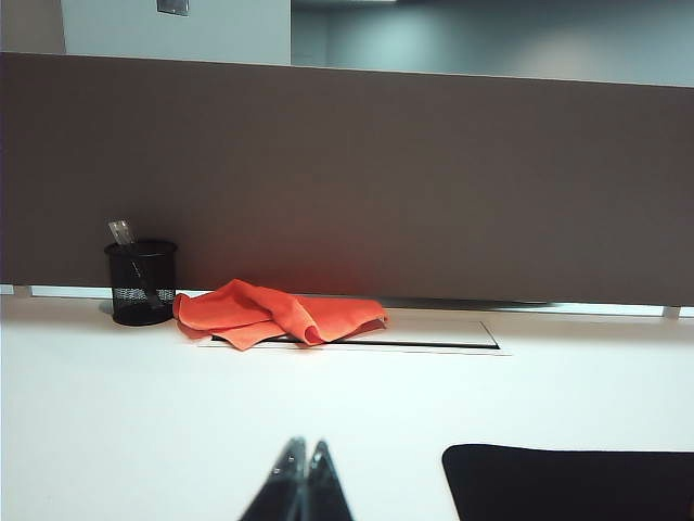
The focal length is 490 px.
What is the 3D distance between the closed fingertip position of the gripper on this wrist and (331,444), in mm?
363

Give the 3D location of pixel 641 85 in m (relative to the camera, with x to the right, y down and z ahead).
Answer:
(0.378, -0.234, 0.656)

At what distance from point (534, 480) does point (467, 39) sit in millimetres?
3663

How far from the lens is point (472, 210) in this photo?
27.75 inches

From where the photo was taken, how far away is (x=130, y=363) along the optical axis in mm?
561

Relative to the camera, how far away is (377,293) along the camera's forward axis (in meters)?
0.746

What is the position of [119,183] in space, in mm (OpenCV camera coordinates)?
(-326, -107, 682)

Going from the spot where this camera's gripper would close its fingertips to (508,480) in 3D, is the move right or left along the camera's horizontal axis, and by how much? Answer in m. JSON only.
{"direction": "right", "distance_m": 0.131}

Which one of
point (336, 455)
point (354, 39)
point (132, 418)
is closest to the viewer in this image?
point (336, 455)

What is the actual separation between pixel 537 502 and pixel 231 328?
41.4 cm

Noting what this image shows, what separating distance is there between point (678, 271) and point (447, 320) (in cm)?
35.8

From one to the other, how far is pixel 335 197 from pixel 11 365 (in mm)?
433

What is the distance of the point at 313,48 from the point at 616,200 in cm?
386.8

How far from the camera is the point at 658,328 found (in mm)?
733

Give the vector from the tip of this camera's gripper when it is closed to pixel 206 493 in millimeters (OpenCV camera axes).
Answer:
(-104, 137, 278)

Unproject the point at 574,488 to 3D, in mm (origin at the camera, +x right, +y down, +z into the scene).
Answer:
(172, 179, 391)

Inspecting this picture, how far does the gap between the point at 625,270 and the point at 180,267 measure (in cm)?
66.1

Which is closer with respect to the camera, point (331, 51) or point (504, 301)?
point (504, 301)

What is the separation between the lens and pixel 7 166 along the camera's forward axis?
0.670m

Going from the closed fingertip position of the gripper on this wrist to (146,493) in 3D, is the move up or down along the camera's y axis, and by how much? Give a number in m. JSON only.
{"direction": "down", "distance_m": 0.135}

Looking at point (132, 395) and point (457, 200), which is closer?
point (132, 395)

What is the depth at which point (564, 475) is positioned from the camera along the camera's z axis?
0.406 m

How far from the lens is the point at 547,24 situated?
3.301m

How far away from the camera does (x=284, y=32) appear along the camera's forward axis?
187.3 centimetres

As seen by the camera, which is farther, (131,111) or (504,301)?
(504,301)

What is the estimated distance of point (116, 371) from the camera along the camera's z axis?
0.540 metres

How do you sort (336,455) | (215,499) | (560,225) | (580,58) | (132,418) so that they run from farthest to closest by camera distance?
(580,58) > (560,225) > (132,418) > (336,455) > (215,499)
